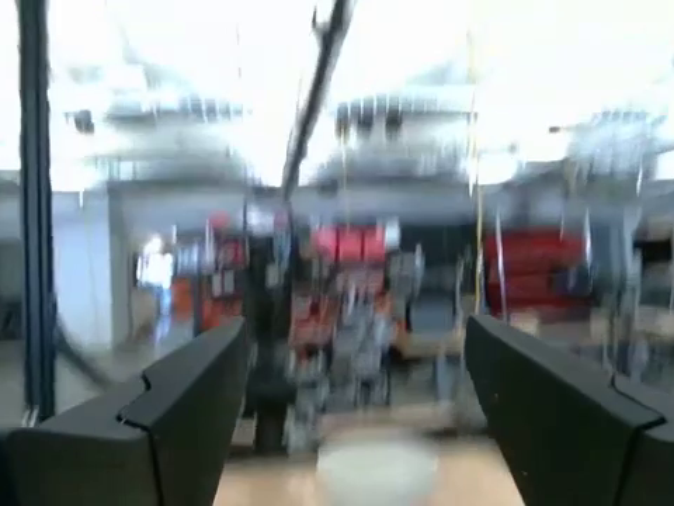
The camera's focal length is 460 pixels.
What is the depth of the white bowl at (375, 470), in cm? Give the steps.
True size ≈ 15.4 cm
Edges: (316, 469), (435, 469)
Size in the image = 435 - 316 = 119 px
Distance from the camera = focal length × true size / size in the image = 460 × 15.4 / 119 = 59.5 cm
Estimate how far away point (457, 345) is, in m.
2.329
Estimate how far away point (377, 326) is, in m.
2.344
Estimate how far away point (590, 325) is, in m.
2.396
